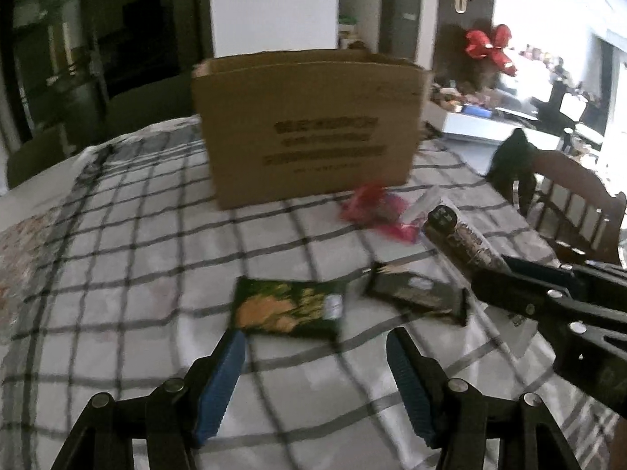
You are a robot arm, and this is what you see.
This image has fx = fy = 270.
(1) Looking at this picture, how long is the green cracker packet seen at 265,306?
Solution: approx. 8.4 cm
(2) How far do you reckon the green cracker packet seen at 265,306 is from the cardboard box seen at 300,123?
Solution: approx. 16.5 cm
